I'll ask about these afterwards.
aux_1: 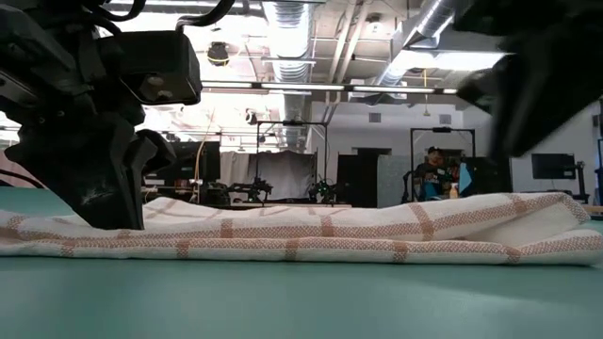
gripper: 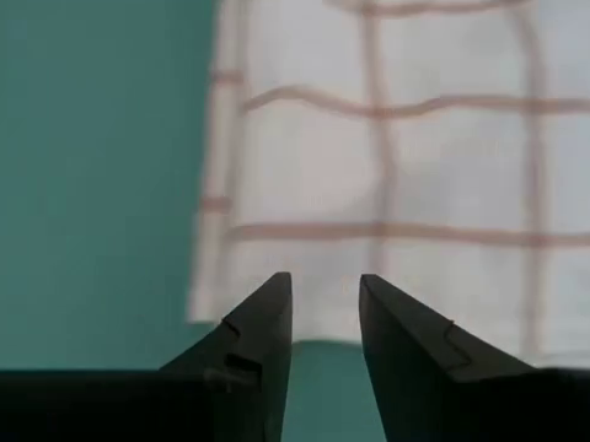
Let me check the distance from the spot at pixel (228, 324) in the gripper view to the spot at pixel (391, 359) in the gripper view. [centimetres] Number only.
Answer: 3.4
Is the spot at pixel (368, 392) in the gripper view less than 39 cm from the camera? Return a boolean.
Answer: True
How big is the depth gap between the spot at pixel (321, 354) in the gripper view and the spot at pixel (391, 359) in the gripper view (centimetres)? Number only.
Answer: 9.4
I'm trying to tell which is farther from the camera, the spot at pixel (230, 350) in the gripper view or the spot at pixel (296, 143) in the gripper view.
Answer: spot at pixel (296, 143) in the gripper view
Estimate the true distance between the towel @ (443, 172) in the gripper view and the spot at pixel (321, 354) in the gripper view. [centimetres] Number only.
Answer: 10.1
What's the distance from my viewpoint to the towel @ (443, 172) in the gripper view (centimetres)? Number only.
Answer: 19.0
